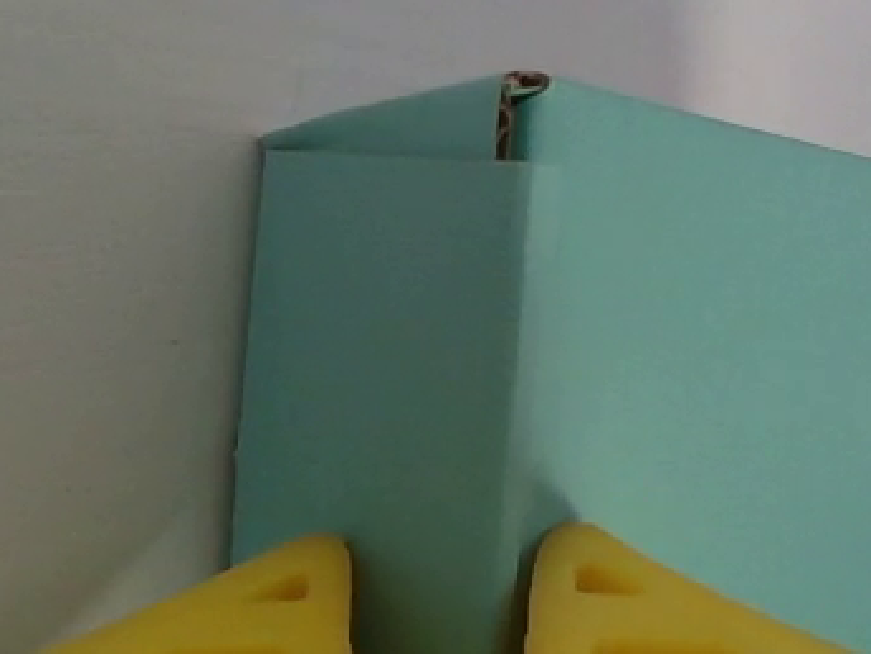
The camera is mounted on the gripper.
1. how far left or right do the fingers have to go to be in line with the box at (x=770, y=373)
Use centimetres. Number only. Use signs: + is right.
3.7
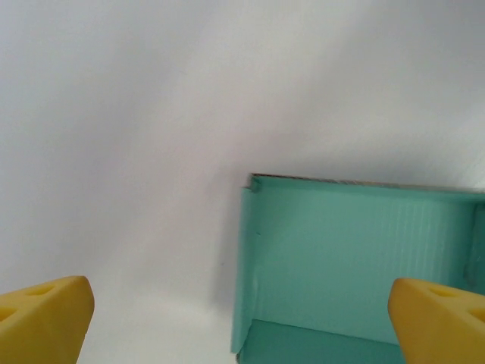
2. how far left or right do the fingers have to go to be in line with the box at (x=356, y=265)
Use centimetres. Number only. Positive means right.
7.6
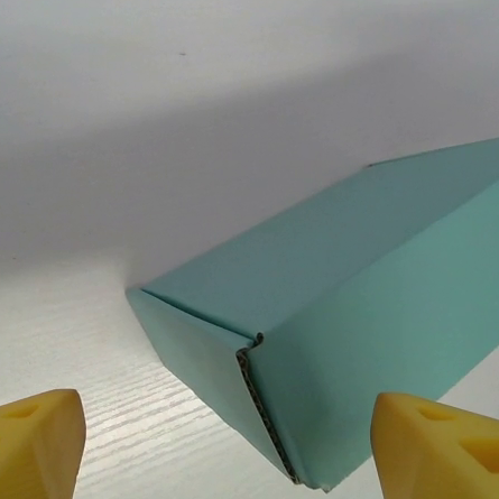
3. how far left or right do the fingers have to go to be in line with the paper box at (x=399, y=305)
Use centimetres. Number only. Use signs: + is right.
4.1
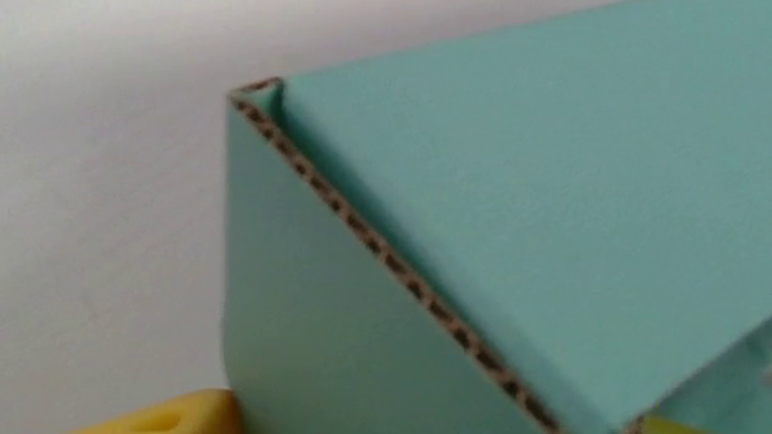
4. how far left or right do the fingers have to go to be in line with the paper box at (x=575, y=232)
Use centimetres. Number only. Count right as positive.
1.5
